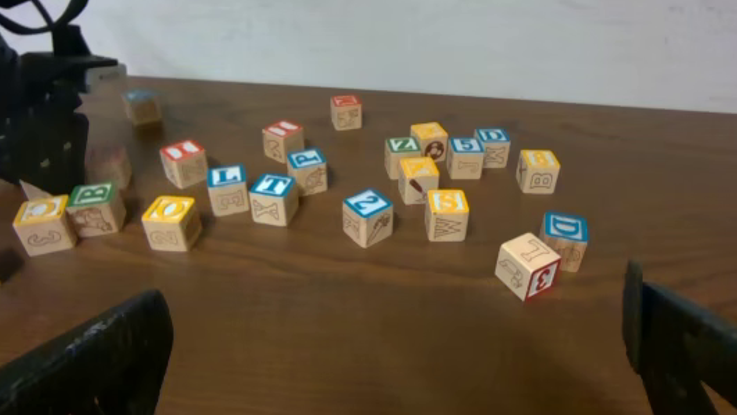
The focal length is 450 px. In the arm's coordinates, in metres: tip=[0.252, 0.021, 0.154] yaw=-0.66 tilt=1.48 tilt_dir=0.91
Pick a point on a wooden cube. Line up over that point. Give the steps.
Wooden cube: pixel (526, 271)
Spot straight below the gripper: below the image
Gap right in the image ≈ 0.090 m
Gap up in the image ≈ 0.162 m
Image right, in the arm's axes = (cos(yaw), sin(yaw)) = (cos(-0.66), sin(-0.66)) = (0.790, -0.613)
Image up, in the arm's axes = (-sin(yaw), cos(yaw)) = (0.613, 0.790)
Move = gap right × image right + gap up × image up = 0.090 × (0.790, -0.613) + 0.162 × (0.613, 0.790) = (0.170, 0.073) m
New position = tip + move = (0.252, 0.021) + (0.170, 0.073) = (0.422, 0.094) m
Distance to move = √(0.170² + 0.073²) = 0.185 m
Lined up to begin with (within 0.02 m)? 0.185 ≥ 0.02, so no
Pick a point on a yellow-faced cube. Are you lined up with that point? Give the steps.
Yellow-faced cube: pixel (539, 167)
Spot straight below the gripper: below the image
Gap right in the image ≈ 0.130 m
Gap up in the image ≈ 0.287 m
Image right, in the arm's axes = (cos(yaw), sin(yaw)) = (cos(-0.66), sin(-0.66)) = (0.790, -0.613)
Image up, in the arm's axes = (-sin(yaw), cos(yaw)) = (0.613, 0.790)
Move = gap right × image right + gap up × image up = 0.130 × (0.790, -0.613) + 0.287 × (0.613, 0.790) = (0.279, 0.147) m
New position = tip + move = (0.252, 0.021) + (0.279, 0.147) = (0.531, 0.168) m
Distance to move = √(0.279² + 0.147²) = 0.315 m
Lined up (within 0.02 m)? 0.315 ≥ 0.02, so no
